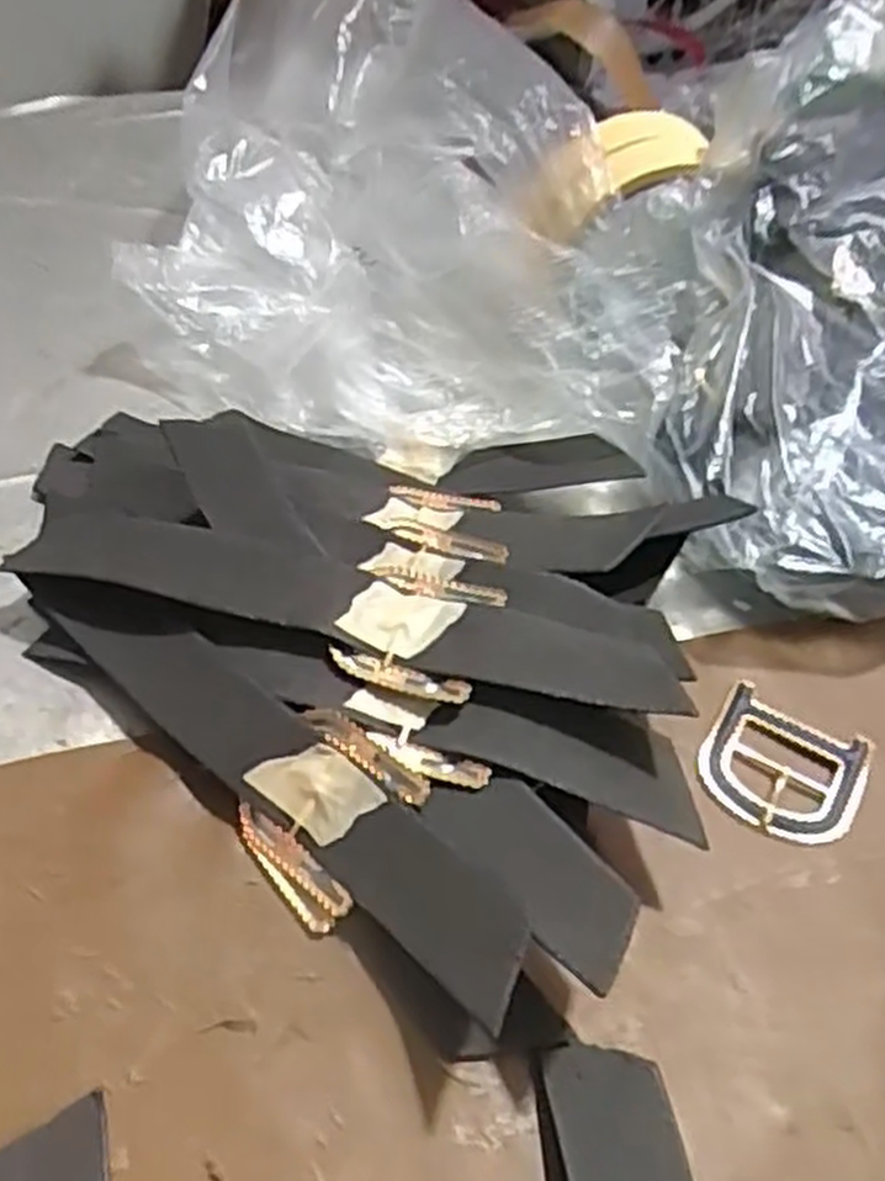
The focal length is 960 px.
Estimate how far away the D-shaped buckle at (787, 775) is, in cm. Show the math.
Edge pixels: (706, 735), (860, 808)
Actual span: about 5.6 cm
Span in the image = sqrt((860 - 706)^2 + (808 - 735)^2) = 170 px
Depth = focal length * actual span / span in the image = 960 * 5.6 / 170 = 31.6 cm
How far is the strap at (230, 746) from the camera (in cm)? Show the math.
Edge pixels: (46, 580), (508, 1008)
Actual span: about 19.1 cm
Span in the image = sqrt((508 - 46)^2 + (1008 - 580)^2) = 630 px
Depth = focal length * actual span / span in the image = 960 * 19.1 / 630 = 29.1 cm
